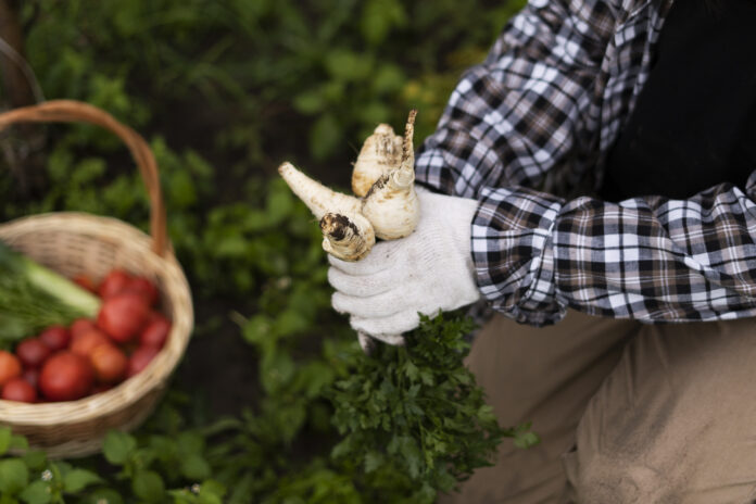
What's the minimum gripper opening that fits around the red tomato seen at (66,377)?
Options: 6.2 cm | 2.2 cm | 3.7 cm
6.2 cm
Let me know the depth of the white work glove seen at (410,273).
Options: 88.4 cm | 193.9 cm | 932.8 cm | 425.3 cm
88.4 cm
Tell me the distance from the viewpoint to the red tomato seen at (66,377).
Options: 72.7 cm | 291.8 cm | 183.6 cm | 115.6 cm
115.6 cm
